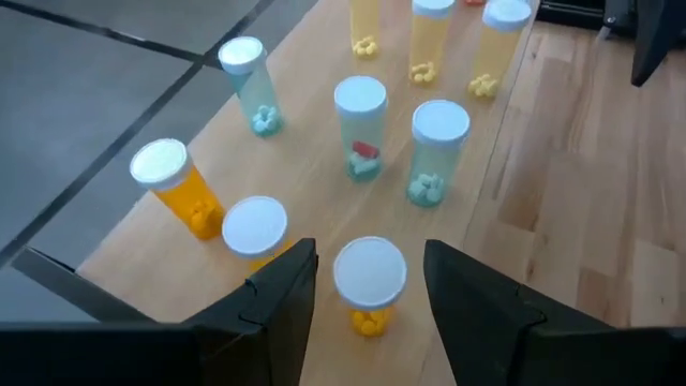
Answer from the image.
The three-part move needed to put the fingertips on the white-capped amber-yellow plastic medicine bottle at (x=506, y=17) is 3 inches right, 3 inches up and 5 inches forward.
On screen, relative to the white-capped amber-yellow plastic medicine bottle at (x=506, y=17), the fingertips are lower.
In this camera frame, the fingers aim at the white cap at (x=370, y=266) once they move down.
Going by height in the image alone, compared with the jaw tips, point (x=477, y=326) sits lower.
